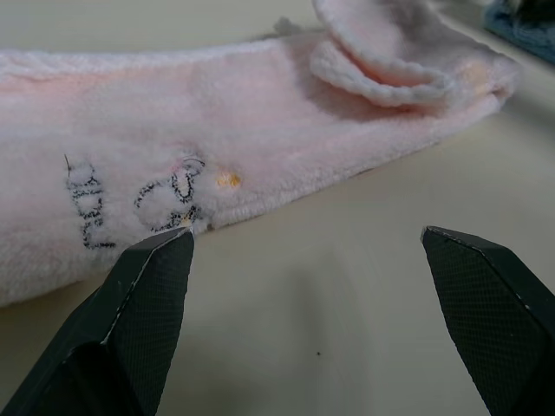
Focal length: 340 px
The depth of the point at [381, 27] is 22 cm.
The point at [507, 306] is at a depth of 6 cm.
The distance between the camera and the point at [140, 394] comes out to 6 cm.
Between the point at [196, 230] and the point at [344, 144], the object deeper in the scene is the point at [344, 144].
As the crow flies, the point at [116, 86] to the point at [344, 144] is 11 cm.
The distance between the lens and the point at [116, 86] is 16 cm.
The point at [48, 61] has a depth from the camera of 15 cm.
